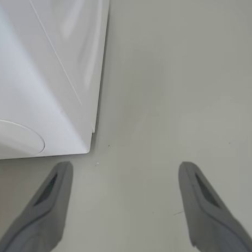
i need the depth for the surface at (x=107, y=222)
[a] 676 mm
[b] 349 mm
b

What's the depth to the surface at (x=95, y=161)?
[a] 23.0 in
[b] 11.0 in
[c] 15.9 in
c

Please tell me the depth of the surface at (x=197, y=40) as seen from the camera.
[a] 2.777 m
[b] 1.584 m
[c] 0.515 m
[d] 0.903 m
c

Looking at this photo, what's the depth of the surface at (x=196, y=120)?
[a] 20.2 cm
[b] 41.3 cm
b

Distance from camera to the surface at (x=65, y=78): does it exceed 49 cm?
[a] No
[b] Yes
a

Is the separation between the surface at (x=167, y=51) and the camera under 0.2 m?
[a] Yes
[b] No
b

